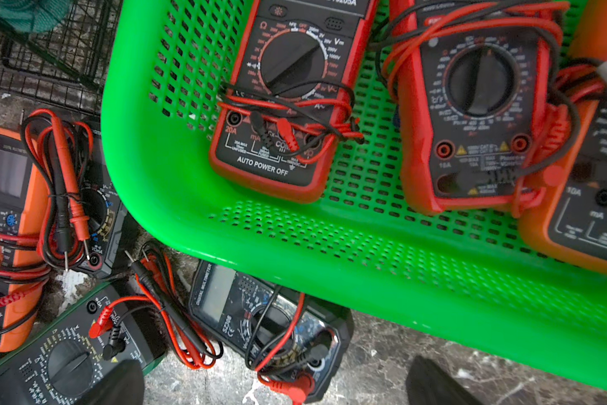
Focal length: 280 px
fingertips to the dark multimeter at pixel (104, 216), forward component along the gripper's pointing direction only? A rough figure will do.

about 14 centimetres

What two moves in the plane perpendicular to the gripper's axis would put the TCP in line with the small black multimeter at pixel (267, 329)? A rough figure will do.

1 centimetre left, then 7 centimetres down

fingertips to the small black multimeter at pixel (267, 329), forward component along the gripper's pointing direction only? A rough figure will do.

about 8 centimetres

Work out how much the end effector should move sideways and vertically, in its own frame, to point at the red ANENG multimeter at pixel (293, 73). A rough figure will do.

1 centimetre right, 8 centimetres up

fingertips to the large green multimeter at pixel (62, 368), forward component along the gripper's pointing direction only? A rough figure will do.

about 9 centimetres

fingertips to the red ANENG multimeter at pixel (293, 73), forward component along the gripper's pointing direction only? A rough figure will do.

about 15 centimetres

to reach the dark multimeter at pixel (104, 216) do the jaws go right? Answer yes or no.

no

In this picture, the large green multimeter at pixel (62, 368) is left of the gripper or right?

left

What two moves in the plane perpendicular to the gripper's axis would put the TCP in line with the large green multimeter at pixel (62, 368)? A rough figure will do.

18 centimetres left, 12 centimetres down

